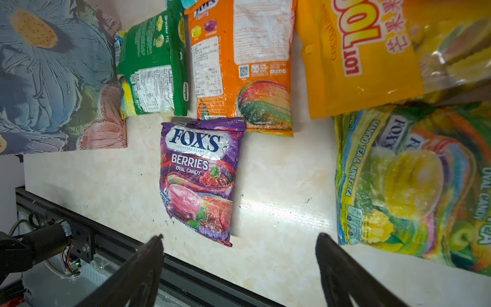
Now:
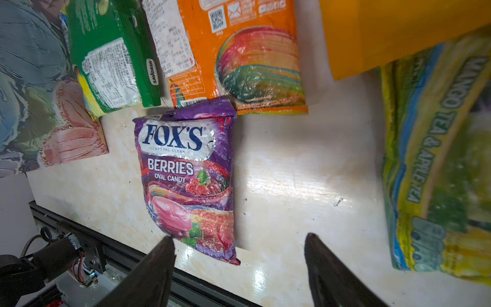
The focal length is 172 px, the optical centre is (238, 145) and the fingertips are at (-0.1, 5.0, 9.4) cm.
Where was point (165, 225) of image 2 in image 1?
[176, 209]
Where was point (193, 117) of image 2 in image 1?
[214, 128]
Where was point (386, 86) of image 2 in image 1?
[337, 127]
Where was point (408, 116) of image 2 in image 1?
[346, 145]
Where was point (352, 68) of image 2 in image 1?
[320, 114]
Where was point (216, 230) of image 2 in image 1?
[219, 214]
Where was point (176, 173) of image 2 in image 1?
[194, 167]
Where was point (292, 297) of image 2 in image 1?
[269, 278]
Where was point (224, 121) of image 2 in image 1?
[237, 134]
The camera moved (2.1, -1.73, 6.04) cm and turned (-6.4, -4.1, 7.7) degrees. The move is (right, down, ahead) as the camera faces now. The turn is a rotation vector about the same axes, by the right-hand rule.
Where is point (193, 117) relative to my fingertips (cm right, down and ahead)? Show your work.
Match in image 1: (214, 128)
Lens distortion: small
Without the rotation = (214, 128) rotated by (6.4, 4.1, -7.7) degrees = (223, 111)
Parallax in x = 223 - 193 = 30 px
Pixels from centre = 223 - 238 = -15 px
Depth = (focal length * move right - pixels from centre * move ahead) / parallax = (172 * 2.1 - (-15) * 6.04) / 30 = (361.2 - (-90.6)) / 30 = 451.8 / 30 = 15.1 cm
Right of the camera ≈ -3.9 cm
Down from the camera ≈ -2.3 cm
Offset = (right, down, depth) - fingertips = (-3.9, -2.3, 15.1) - (-0.1, 5.0, 9.4) = (-3.8, -7.3, 5.7) cm
Between the fingers? no
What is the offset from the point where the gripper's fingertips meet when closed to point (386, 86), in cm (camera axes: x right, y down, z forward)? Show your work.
Match in image 1: (337, 127)
Lens distortion: small
Without the rotation = (337, 127) rotated by (6.4, 4.1, -7.7) degrees = (352, 91)
Parallax in x = 352 - 386 = -34 px
Pixels from centre = 352 - 238 = 114 px
Depth = (focal length * move right - pixels from centre * move ahead) / parallax = (172 * 2.1 - 114 * 6.04) / (-34) = (361.2 - 688.56) / (-34) = -327.36 / (-34) = 9.6 cm
Right of the camera ≈ 8.3 cm
Down from the camera ≈ -3.1 cm
Offset = (right, down, depth) - fingertips = (8.3, -3.1, 9.6) - (-0.1, 5.0, 9.4) = (8.4, -8.1, 0.2) cm
Between the fingers? no
